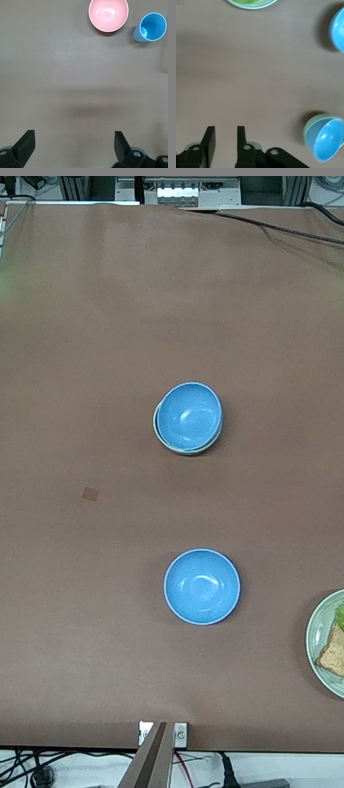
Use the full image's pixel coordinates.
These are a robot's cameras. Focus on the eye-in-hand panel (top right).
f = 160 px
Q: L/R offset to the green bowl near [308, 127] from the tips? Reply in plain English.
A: Seen from the wrist camera, the green bowl near [308, 127] is offset from the fingertips by 22.8 centimeters to the right.
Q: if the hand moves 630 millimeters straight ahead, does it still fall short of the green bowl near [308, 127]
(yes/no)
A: no
